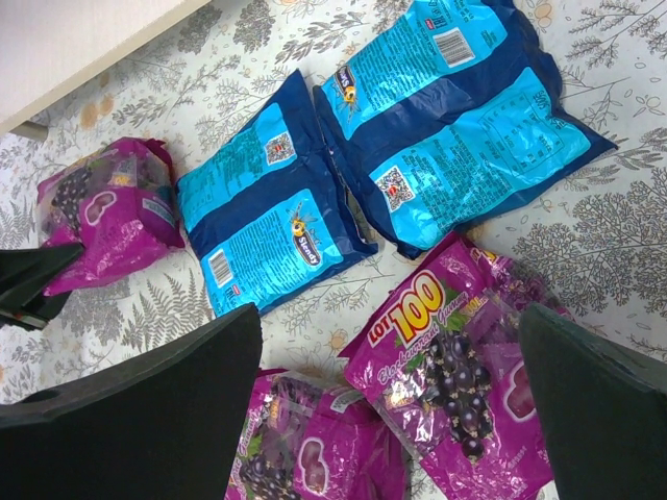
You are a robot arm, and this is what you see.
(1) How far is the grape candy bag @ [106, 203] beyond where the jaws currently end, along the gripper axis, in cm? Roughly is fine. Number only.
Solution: 24
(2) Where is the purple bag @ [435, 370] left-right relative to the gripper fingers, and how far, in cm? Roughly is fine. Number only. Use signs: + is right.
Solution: 3
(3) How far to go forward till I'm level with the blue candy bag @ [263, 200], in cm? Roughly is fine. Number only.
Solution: 22
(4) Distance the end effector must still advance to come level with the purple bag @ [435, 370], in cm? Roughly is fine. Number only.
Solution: 5
